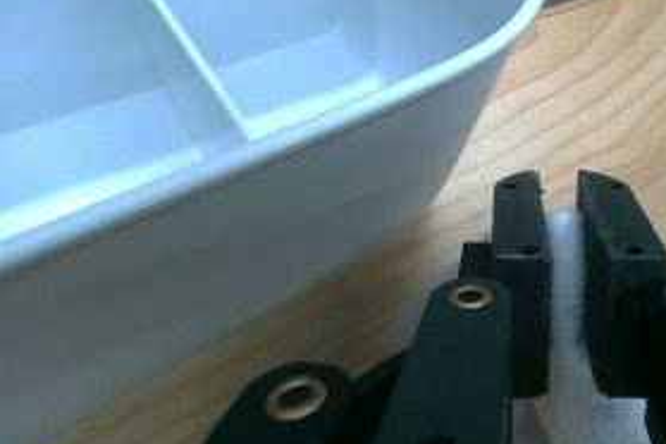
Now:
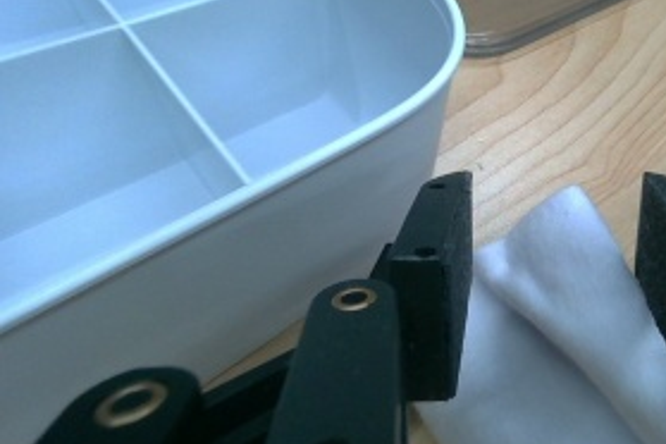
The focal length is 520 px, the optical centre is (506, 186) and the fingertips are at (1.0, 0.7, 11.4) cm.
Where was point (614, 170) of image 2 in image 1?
[653, 156]
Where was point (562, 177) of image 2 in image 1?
[597, 157]
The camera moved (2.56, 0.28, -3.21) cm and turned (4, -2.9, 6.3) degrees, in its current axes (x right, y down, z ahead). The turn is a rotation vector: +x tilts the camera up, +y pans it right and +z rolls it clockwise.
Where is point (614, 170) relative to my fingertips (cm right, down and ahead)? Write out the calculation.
In image 1: (653, 156)
Lens distortion: small
Corrected for the turn = (653, 156) rotated by (-4, 2.9, -6.3) degrees = (679, 174)
Disparity in x = 679 − 614 = 65 px
Pixels from centre = 679 − 506 = 173 px
Depth = (focal length × move right − pixels from centre × move ahead) / disparity = (520 × 2.56 − 173 × (-3.21)) / 65 = (1331.2 − (-555.33)) / 65 = 1886.53 / 65 = 29.0 cm
Right of the camera = (x − centre x) × depth / focal length = (614 − 506) × 29.0 / 520 = 6.0 cm
Down from the camera = (y − centre y) × depth / focal length = (170 − 186) × 29.0 / 520 = -0.9 cm
From the fingertips = (right, down, depth) − fingertips = (6.0, -0.9, 29.0) − (1.0, 0.7, 11.4) = (5.0, -1.6, 17.6) cm
Is that point where the fingertips would close? no
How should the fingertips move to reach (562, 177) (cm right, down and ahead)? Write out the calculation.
In image 1: (597, 157)
Lens distortion: small
Corrected for the turn = (597, 157) rotated by (-4, 2.9, -6.3) degrees = (622, 182)
Disparity in x = 622 − 562 = 60 px
Pixels from centre = 622 − 506 = 116 px
Depth = (focal length × move right − pixels from centre × move ahead) / disparity = (520 × 2.56 − 116 × (-3.21)) / 60 = (1331.2 − (-372.36)) / 60 = 1703.56 / 60 = 28.4 cm
Right of the camera = (x − centre x) × depth / focal length = (562 − 506) × 28.4 / 520 = 3.1 cm
Down from the camera = (y − centre y) × depth / focal length = (177 − 186) × 28.4 / 520 = -0.5 cm
From the fingertips = (right, down, depth) − fingertips = (3.1, -0.5, 28.4) − (1.0, 0.7, 11.4) = (2.1, -1.2, 17.0) cm
Is that point where the fingertips would close? no
